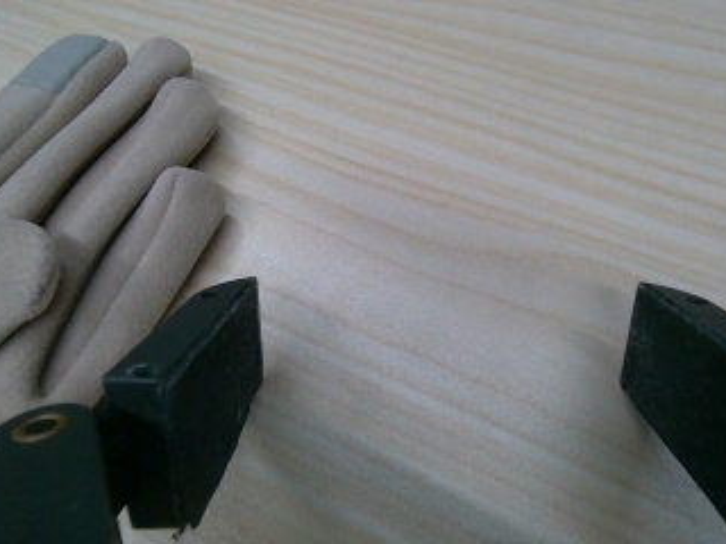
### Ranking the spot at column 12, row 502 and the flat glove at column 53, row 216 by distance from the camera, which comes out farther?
The flat glove at column 53, row 216

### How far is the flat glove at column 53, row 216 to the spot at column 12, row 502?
0.078 m

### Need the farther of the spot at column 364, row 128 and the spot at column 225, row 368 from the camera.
The spot at column 364, row 128

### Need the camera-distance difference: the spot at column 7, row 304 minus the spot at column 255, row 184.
-0.044 m

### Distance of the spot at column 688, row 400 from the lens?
0.073 m

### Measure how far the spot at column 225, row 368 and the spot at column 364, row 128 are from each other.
0.089 m

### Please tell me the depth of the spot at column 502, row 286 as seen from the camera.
0.115 m

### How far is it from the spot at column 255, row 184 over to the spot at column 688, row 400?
0.109 m

